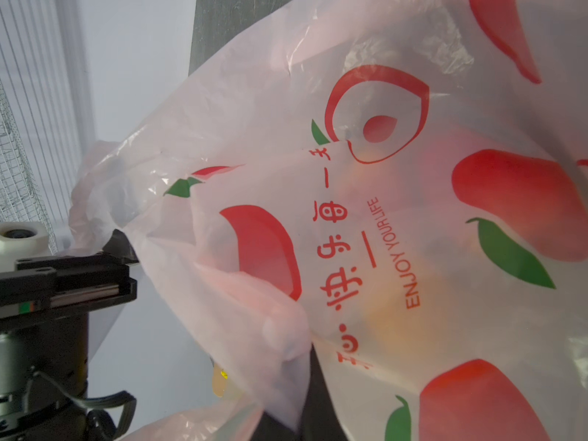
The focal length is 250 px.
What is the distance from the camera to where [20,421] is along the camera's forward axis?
0.474ft

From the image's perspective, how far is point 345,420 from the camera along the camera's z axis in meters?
0.117

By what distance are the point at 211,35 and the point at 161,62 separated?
15.5 centimetres

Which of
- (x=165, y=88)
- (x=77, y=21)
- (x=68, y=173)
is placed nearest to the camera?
(x=77, y=21)

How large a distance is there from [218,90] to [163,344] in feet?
2.597

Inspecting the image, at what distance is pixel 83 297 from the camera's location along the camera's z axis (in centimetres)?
15.9

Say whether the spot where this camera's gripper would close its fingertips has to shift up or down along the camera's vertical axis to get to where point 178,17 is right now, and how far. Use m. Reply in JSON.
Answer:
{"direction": "up", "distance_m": 0.390}

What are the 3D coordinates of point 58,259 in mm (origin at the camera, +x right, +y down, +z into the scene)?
(-159, 24, 171)

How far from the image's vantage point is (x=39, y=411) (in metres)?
0.149

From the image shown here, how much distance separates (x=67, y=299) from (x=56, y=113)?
19.71 inches

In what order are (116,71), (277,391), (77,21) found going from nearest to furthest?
1. (277,391)
2. (77,21)
3. (116,71)

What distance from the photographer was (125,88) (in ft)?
1.593

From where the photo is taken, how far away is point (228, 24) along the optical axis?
1.129ft

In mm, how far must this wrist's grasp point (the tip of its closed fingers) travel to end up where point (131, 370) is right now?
801

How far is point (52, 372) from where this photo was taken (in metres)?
0.152

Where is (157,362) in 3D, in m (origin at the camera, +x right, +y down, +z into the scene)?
(-0.380, 0.373, 0.711)

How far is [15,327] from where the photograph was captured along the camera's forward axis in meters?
0.133

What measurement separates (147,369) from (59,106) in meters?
0.625

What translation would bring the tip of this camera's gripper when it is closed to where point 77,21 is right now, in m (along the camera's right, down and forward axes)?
(-0.345, -0.345, 0.297)

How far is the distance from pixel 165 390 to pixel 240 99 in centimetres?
77.9

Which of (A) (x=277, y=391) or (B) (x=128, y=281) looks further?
(B) (x=128, y=281)

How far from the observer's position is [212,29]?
38.4 cm

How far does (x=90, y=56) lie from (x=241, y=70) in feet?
1.495

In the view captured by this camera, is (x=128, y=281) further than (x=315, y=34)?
Yes

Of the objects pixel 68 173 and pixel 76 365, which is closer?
pixel 76 365

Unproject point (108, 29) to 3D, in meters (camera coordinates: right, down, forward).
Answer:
(-0.312, -0.302, 0.414)

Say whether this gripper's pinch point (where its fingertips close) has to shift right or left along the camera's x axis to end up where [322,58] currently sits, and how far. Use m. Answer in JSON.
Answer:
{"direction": "right", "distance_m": 0.018}
